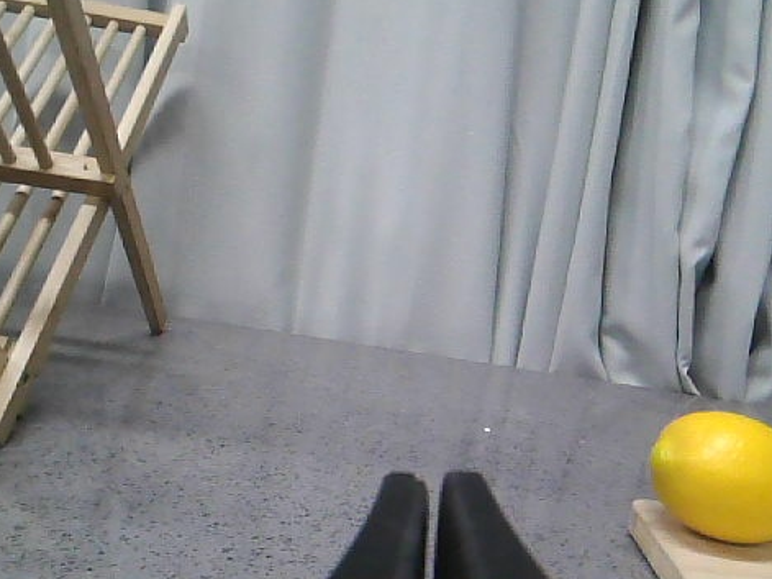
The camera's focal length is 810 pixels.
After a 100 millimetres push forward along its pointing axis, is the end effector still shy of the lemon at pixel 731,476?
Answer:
yes
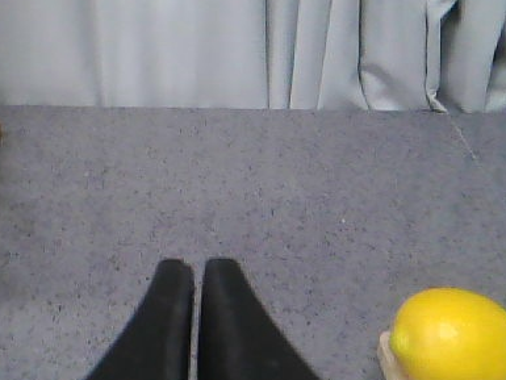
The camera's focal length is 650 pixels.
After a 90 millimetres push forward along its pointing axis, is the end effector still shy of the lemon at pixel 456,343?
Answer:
yes
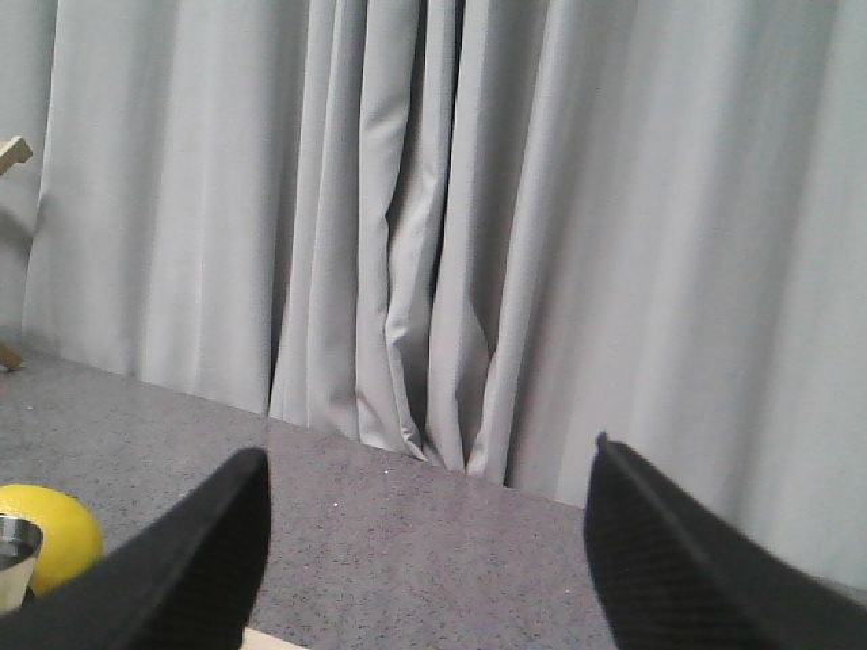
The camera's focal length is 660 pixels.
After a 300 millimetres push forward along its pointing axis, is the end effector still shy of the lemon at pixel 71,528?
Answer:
no
